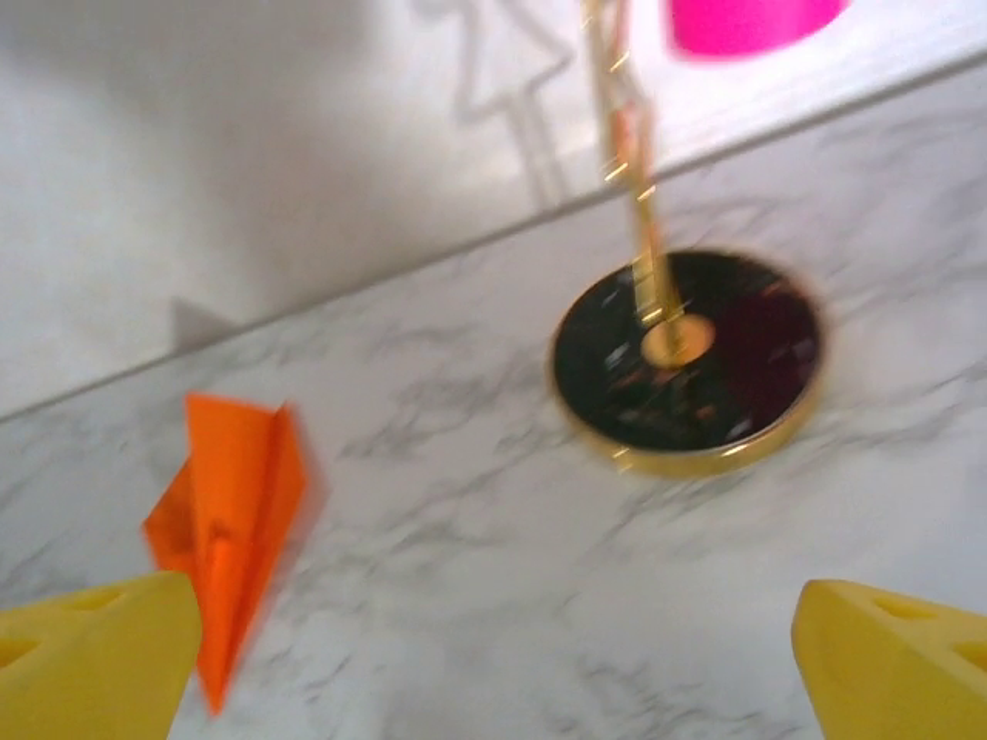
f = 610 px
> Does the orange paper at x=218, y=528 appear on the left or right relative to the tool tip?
left
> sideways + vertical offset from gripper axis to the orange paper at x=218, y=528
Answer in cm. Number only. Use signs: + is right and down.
[-17.3, 17.0]
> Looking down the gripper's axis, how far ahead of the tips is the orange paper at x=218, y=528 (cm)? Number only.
22.9
